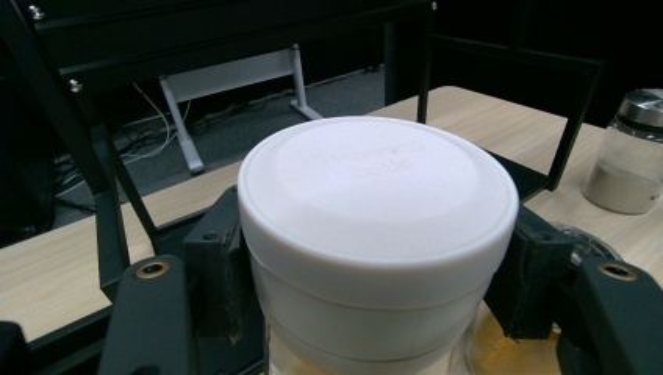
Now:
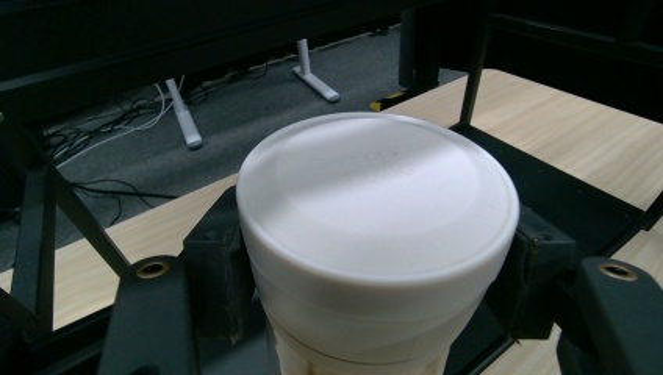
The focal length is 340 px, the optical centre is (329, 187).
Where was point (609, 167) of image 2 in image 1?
[532, 151]
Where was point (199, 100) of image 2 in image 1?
[201, 131]
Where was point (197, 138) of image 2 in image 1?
[199, 163]
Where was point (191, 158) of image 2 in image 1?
[193, 182]
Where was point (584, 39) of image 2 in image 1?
[490, 48]
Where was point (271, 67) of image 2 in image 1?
[269, 101]
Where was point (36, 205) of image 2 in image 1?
[102, 141]
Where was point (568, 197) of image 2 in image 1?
hidden
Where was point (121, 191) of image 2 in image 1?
hidden
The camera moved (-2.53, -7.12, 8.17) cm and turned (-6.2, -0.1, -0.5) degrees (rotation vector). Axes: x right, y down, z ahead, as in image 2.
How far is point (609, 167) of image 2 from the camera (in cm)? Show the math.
In image 1: (532, 151)
Lens distortion: small
Corrected for the turn = (532, 151) rotated by (6.2, 0.1, 0.5) degrees = (537, 115)
Shift in x = 537 - 609 = -72 px
Pixels from centre = 537 - 329 = 208 px
Depth = (focal length * move right - pixels from centre * move ahead) / shift = (340 * (-2.53) - 208 * 8.17) / (-72) = (-860.2 - 1699.36) / (-72) = -2559.56 / (-72) = 35.5 cm
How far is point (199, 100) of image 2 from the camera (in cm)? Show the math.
In image 1: (201, 131)
Lens distortion: small
Corrected for the turn = (201, 131) rotated by (6.2, 0.1, 0.5) degrees = (199, 91)
Shift in y = 91 - 100 = -9 px, too small to triangulate
Depth ~ 190.2 cm
